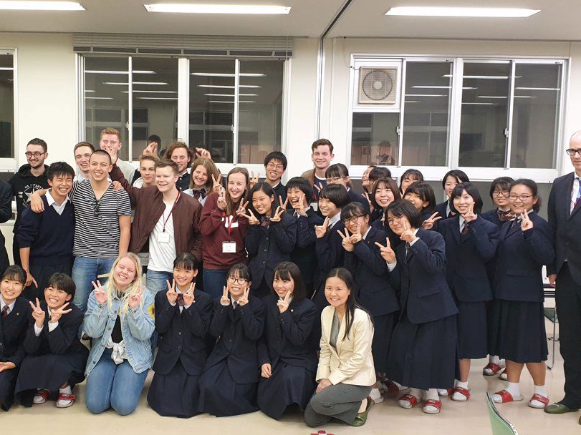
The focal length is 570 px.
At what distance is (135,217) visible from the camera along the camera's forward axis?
429 centimetres

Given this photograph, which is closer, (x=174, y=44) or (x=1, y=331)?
(x=1, y=331)

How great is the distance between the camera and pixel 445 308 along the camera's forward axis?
384 centimetres

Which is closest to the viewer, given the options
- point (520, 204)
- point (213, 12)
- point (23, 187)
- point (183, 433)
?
point (183, 433)

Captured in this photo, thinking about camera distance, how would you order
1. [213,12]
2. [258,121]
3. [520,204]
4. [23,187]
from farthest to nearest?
[258,121] → [213,12] → [23,187] → [520,204]

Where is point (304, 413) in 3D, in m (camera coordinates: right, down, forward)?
(0.09, 1.24, 3.65)

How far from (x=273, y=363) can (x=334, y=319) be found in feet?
1.68

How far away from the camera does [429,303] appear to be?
383 cm

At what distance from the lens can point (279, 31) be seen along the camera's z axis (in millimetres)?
6816

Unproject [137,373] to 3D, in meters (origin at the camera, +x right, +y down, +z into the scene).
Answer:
(-1.02, 1.04, 3.73)

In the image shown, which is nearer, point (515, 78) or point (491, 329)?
point (491, 329)

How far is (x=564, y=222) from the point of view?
3.88 m

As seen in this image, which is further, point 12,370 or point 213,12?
point 213,12

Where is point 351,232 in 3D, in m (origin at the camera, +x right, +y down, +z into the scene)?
(0.40, 0.10, 3.88)

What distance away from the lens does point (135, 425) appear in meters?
3.48

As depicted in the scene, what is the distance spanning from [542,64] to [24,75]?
6591mm

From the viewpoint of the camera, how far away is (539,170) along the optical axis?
25.4 feet

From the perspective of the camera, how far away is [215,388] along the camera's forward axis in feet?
12.0

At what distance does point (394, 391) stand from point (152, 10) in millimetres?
4358

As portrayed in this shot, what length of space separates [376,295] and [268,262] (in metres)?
0.76

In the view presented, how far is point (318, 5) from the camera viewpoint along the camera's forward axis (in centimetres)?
570

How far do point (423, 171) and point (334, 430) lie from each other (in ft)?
15.5

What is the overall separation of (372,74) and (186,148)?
3.25m
